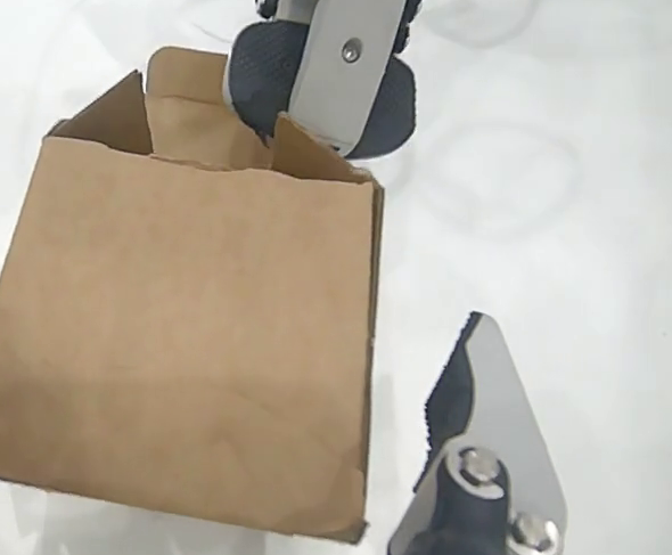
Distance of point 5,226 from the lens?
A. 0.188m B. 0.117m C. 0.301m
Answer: A
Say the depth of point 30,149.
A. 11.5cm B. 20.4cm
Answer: B
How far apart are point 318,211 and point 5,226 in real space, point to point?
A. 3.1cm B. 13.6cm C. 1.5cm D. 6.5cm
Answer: B
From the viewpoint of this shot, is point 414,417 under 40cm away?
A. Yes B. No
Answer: A
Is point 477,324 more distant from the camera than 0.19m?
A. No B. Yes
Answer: A
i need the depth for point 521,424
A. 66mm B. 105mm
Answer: B
